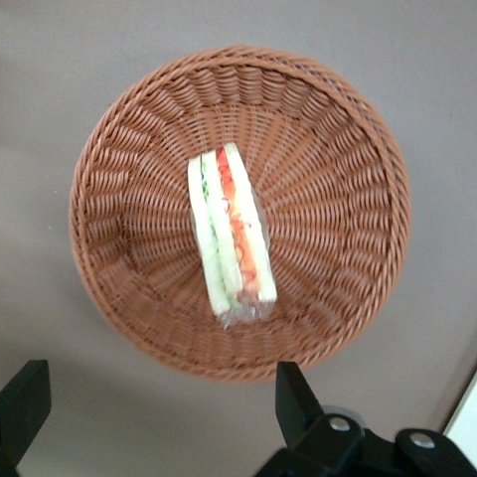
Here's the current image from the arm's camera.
fingertip-to-round reddish-brown wicker basket at column 351, row 268 lateral offset (inches) ... right 6.2
forward distance from the fingertips along the gripper's pointing direction to the round reddish-brown wicker basket at column 351, row 268 (inches) ... 7.7
